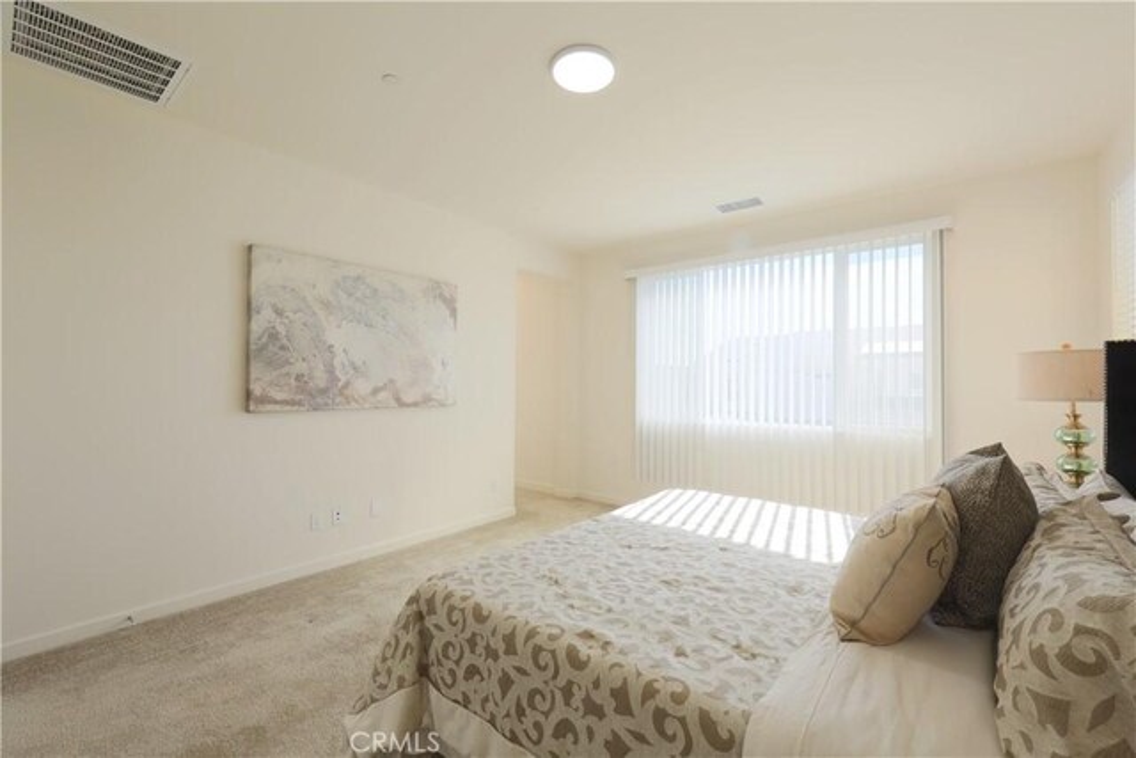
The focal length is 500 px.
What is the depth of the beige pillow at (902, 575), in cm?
109.9
